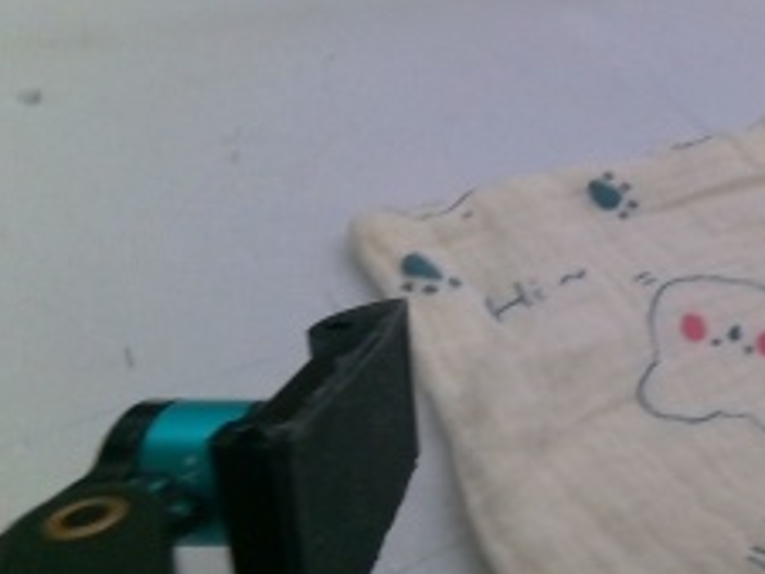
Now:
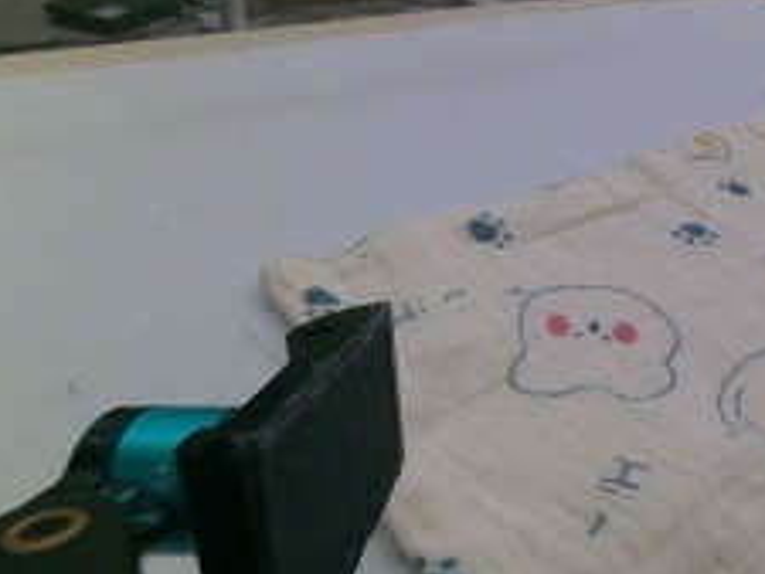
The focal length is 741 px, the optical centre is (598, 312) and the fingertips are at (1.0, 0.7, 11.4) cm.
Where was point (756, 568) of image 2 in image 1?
out of view
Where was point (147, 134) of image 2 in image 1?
[221, 33]
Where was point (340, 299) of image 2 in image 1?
[442, 271]
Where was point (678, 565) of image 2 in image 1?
out of view
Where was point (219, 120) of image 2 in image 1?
[302, 23]
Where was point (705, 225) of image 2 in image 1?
out of view
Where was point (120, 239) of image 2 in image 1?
[188, 166]
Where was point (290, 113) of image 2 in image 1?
[382, 23]
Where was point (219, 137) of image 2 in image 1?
[302, 45]
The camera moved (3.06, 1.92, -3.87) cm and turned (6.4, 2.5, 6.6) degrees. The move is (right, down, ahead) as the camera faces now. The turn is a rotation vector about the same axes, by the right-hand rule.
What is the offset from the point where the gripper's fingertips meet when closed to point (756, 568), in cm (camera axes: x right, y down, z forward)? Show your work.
Same point in image 1: out of view, so can't triangulate
Estimated depth ≈ 17.4 cm
Right of the camera = (x - centre x) * depth / focal length = (756 - 598) * 17.4 / 741 = 3.7 cm
Down from the camera = (y - centre y) * depth / focal length = (568 - 312) * 17.4 / 741 = 6.0 cm
From the fingertips = (right, down, depth) - fingertips = (3.7, 6.0, 17.4) - (1.0, 0.7, 11.4) = (2.7, 5.3, 6.0) cm
Would the fingertips close on that exact spot? no
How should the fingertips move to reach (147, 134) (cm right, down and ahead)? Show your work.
Same point in image 1: (221, 33)
Lens distortion: small
Without the rotation = (221, 33) rotated by (-6.4, -2.5, -6.6) degrees = (167, 164)
Shift in y = 164 - 134 = 30 px
Pixels from centre = 164 - 312 = -148 px
Depth = (focal length * move down - pixels from centre * move ahead) / shift = (741 * 1.92 - (-148) * (-3.87)) / 30 = (1422.72 - 572.76) / 30 = 849.96 / 30 = 28.3 cm
Right of the camera ≈ -17.5 cm
Down from the camera ≈ -6.9 cm
From the fingertips = (right, down, depth) - fingertips = (-17.5, -6.9, 28.3) - (1.0, 0.7, 11.4) = (-18.5, -7.6, 16.9) cm
Would the fingertips close on that exact spot? no
